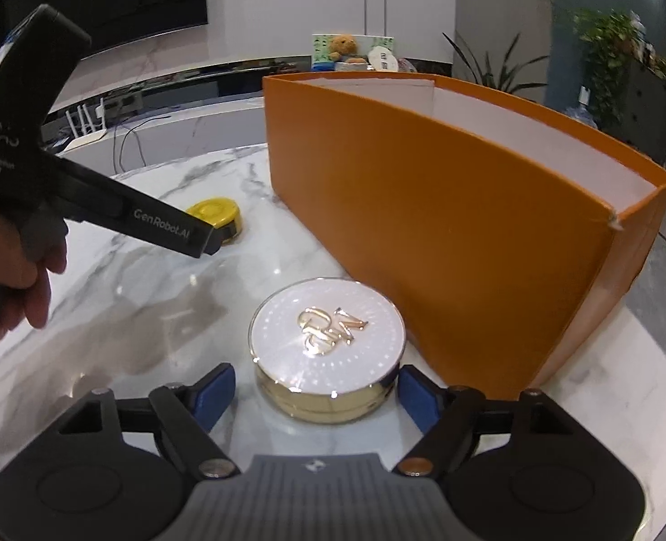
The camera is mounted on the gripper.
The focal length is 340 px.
Question: is there a white lid here
Answer: Yep

Question: As seen in the photo, which lies farther from the camera: pixel (x=211, y=53) or the tall orange cardboard box at pixel (x=458, y=234)? (Use 'unknown' if it's out of view.)
Answer: Farther: pixel (x=211, y=53)

Question: How far back from the lens is pixel (x=603, y=359)?
Answer: Roughly 15.2 cm from the viewpoint.

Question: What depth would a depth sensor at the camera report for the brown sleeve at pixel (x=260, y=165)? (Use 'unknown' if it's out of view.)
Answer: unknown

Question: Find which of pixel (x=331, y=20) and pixel (x=530, y=358) lies farther from the camera.
Answer: That would be pixel (x=331, y=20).

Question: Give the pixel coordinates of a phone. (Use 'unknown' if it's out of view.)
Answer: unknown

